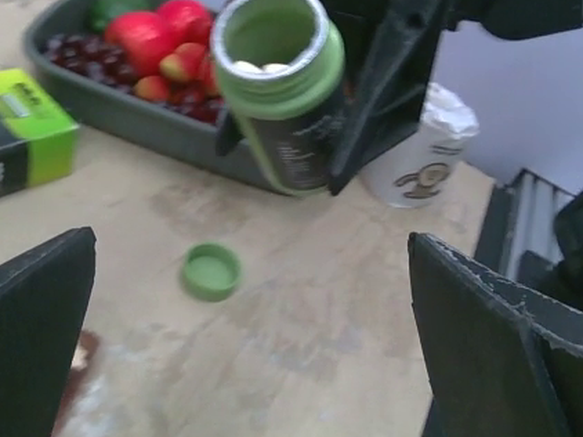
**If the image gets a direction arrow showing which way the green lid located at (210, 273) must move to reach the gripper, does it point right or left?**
right

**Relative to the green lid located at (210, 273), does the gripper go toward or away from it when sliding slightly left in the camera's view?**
toward

